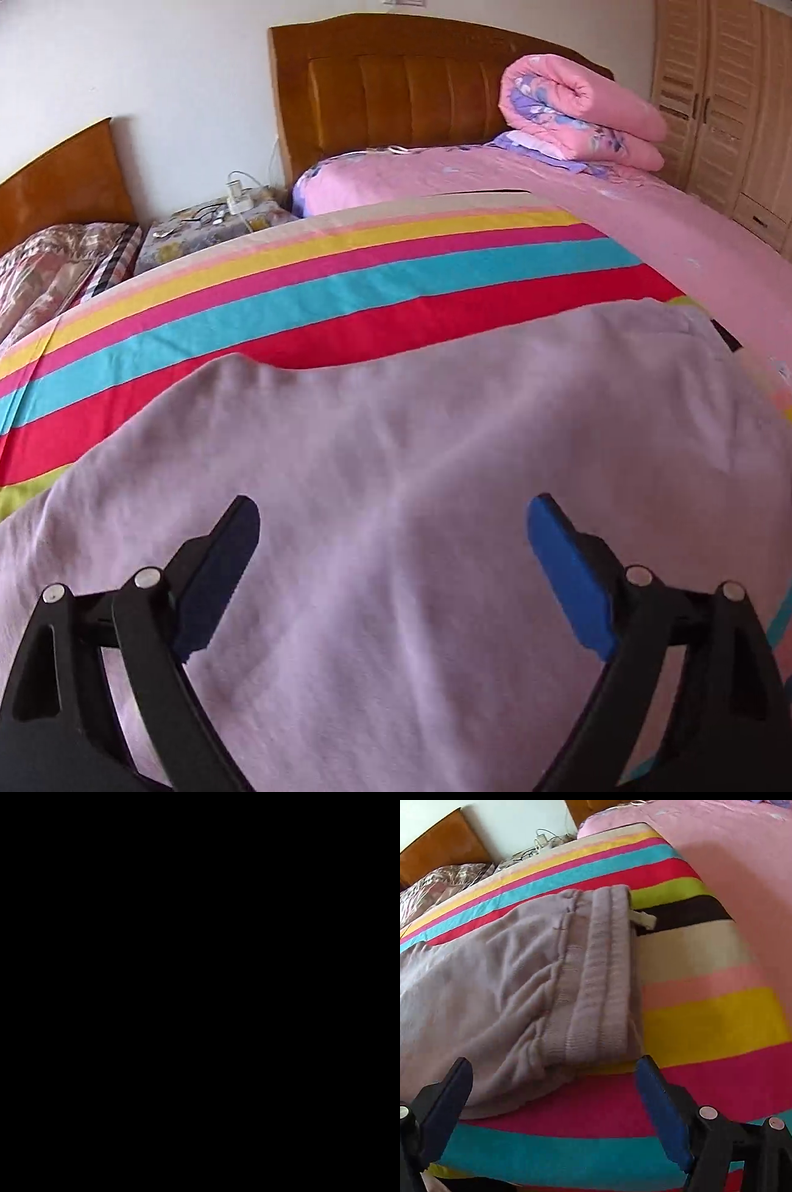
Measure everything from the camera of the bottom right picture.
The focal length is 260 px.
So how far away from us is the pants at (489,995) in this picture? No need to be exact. Roughly 9 inches.
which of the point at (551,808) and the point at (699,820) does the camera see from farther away The point at (551,808) is farther.
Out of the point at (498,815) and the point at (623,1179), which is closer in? The point at (623,1179) is in front.
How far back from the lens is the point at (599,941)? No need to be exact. Maybe 8 inches.
